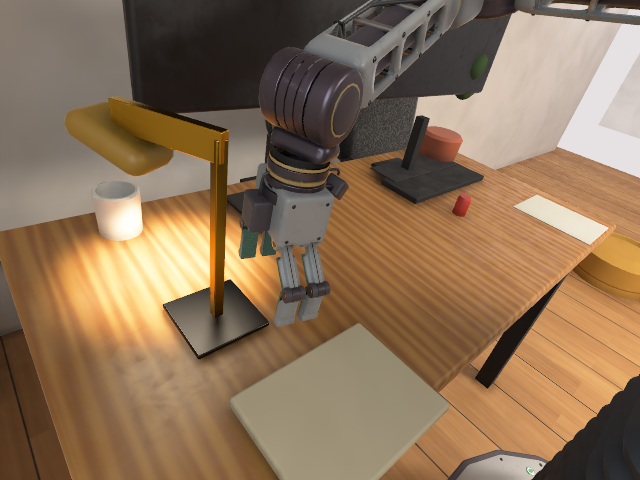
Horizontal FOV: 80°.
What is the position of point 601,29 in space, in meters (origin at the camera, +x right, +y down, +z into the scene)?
(2.671, -1.997, 3.634)

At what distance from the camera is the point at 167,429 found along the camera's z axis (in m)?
0.452

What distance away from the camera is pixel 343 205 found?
0.978 meters

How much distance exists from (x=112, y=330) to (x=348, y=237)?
49.4 centimetres

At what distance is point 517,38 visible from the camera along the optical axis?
2689mm

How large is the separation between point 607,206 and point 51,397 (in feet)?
13.647

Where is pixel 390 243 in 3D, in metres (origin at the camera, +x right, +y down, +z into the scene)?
(0.160, 0.008, 0.867)

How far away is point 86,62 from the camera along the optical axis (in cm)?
112.3

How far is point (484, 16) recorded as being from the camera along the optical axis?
542mm

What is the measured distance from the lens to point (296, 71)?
0.323 metres

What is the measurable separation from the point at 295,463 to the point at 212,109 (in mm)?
544

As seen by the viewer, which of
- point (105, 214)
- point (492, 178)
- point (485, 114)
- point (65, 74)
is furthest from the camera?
point (485, 114)

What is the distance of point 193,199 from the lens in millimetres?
883

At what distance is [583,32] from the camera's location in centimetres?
339.2

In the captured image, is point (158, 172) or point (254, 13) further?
point (158, 172)

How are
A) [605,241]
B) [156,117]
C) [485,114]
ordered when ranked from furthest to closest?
[485,114] > [605,241] > [156,117]

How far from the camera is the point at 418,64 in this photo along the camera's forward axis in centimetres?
94.6

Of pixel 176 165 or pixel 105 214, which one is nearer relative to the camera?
pixel 105 214

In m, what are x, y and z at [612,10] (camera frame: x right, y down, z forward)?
(2.725, -2.138, 3.568)

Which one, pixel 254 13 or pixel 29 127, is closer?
pixel 254 13

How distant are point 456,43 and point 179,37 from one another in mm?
750

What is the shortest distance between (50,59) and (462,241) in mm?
1213

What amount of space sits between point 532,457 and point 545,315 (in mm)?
1128
